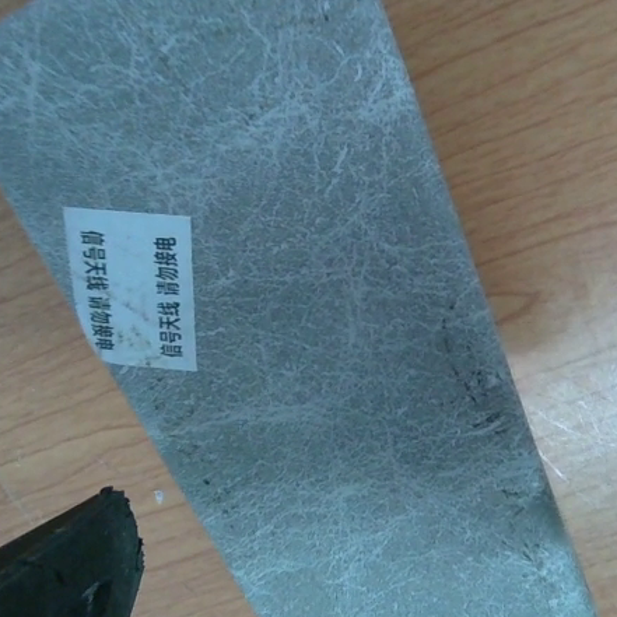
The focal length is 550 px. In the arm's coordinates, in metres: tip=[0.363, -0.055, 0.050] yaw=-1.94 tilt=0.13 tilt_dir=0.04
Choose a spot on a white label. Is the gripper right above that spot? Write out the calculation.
White label: pixel (132, 258)
Spot straight below the gripper: (385, 517)
Error right in the image ≈ -0.039 m
Error up in the image ≈ 0.047 m
Image right, in the arm's axes = (cos(yaw), sin(yaw)) = (cos(-1.94), sin(-1.94)) = (-0.361, -0.933)
Image up, in the arm's axes = (-sin(yaw), cos(yaw)) = (0.933, -0.361)
Move = error right * image right + error up * image up = -0.039 * (-0.361, -0.933) + 0.047 * (0.933, -0.361) = (0.058, 0.019) m
New position = tip + move = (0.363, -0.055) + (0.058, 0.019) = (0.421, -0.036) m
Distance to move = sqrt(0.058^2 + 0.019^2) = 0.061 m
Lined up (within 0.02 m)? 0.061 >= 0.02, so no
